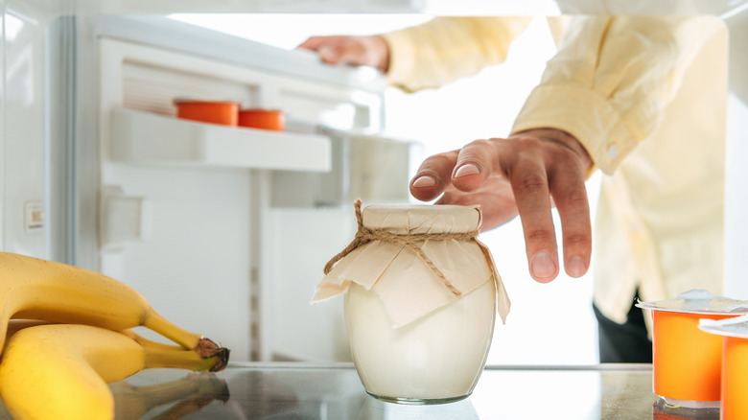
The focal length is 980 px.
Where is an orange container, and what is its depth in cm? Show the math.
Location: (687, 357)
Edges: (677, 312), (696, 405)
Span in pixels = sqrt((696 - 677)^2 + (405 - 312)^2) = 95 px
Physical span ≈ 5.6 cm
Distance = focal length * physical span / span in pixels = 980 * 5.6 / 95 = 57.8 cm
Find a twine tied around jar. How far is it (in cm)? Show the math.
Location: (401, 240)
Edges: (353, 240), (472, 240)
Span in pixels = 472 - 353 = 119 px
Physical span ≈ 7.2 cm
Distance = focal length * physical span / span in pixels = 980 * 7.2 / 119 = 59.3 cm
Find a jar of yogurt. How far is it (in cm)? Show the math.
Location: (418, 300)
Edges: (409, 206), (428, 402)
Span in pixels = sqrt((428 - 409)^2 + (402 - 206)^2) = 197 px
Physical span ≈ 11.6 cm
Distance = focal length * physical span / span in pixels = 980 * 11.6 / 197 = 57.7 cm
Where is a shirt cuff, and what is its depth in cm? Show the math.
Location: (580, 122)
Edges: (528, 97), (633, 149)
Span in pixels = sqrt((633 - 528)^2 + (149 - 97)^2) = 117 px
Physical span ≈ 9.2 cm
Distance = focal length * physical span / span in pixels = 980 * 9.2 / 117 = 77.1 cm
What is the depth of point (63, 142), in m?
0.843
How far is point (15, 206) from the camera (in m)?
0.699
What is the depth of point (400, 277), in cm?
56.8
